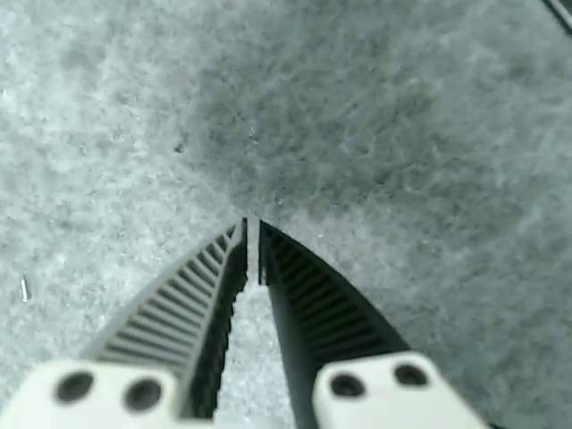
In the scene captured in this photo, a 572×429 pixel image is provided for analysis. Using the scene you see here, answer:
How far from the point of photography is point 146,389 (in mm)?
70

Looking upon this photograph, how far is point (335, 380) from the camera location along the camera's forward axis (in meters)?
0.074

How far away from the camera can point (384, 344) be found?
87 mm

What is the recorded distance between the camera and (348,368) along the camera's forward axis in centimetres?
7.4

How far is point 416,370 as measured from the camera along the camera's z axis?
75 mm

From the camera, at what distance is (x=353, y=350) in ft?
0.285

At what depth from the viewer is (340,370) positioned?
0.074 meters
